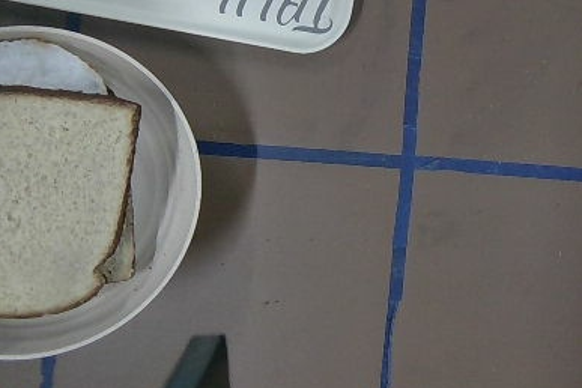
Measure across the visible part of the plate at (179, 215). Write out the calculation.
Real size ≈ 21.4 cm
Edge pixels: (51, 27), (51, 355)
Size in the image = 355 − 27 = 328 px
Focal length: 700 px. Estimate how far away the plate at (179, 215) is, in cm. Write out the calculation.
Depth = focal length × real size / size in the image = 700 × 21.4 / 328 = 45.7 cm
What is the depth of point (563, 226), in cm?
51.2
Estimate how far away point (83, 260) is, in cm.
44.7
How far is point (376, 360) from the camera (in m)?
0.510
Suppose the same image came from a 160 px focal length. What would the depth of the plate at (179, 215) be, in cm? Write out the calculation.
Depth = focal length × real size / size in the image = 160 × 21.4 / 328 = 10.4 cm
